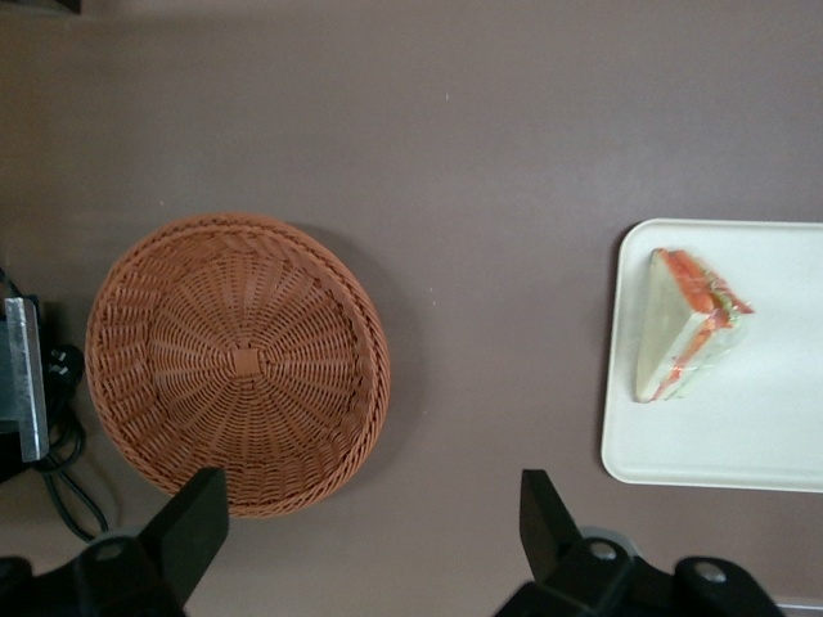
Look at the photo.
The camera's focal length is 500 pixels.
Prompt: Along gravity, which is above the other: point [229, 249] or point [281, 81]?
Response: Point [229, 249]

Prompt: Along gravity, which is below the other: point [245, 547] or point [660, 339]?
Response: Point [245, 547]

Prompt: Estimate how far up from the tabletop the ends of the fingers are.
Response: Approximately 34.5 cm

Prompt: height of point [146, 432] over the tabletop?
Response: Approximately 3.5 cm

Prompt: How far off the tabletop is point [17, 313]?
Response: Approximately 8.1 cm

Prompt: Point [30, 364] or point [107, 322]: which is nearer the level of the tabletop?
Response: Point [107, 322]

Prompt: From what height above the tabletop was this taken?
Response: Approximately 49.8 cm

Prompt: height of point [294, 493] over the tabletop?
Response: Approximately 4.8 cm

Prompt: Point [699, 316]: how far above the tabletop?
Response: Approximately 9.3 cm

